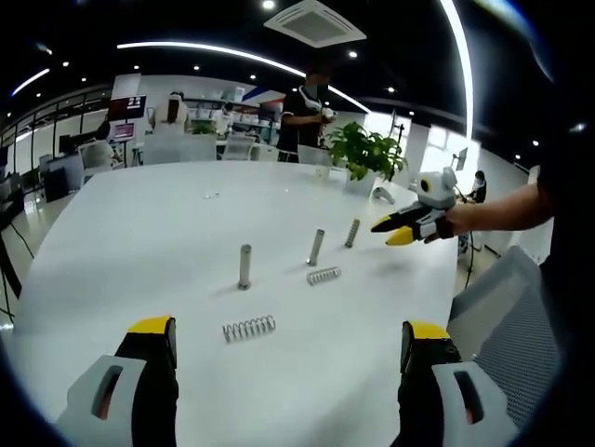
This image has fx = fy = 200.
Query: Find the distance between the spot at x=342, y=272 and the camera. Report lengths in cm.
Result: roughly 29.8 cm
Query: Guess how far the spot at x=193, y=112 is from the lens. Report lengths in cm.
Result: roughly 370.9 cm
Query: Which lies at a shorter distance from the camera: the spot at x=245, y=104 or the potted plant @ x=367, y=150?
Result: the potted plant @ x=367, y=150
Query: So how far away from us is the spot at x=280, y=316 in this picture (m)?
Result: roughly 0.201 m
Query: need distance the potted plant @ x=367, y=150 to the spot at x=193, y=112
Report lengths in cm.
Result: roughly 476.4 cm
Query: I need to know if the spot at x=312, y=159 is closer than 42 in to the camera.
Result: no
